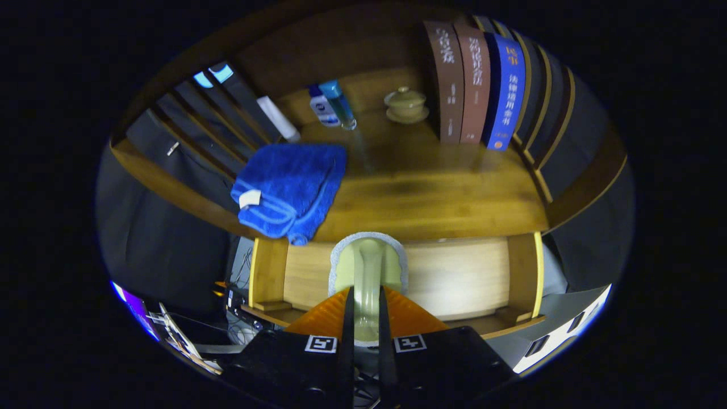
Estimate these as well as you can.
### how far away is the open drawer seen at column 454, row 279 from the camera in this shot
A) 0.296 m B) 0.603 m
A

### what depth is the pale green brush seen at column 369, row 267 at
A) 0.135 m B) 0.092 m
A

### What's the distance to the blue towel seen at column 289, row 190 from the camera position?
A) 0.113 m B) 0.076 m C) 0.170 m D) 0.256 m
D

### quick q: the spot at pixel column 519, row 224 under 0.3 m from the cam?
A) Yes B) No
A

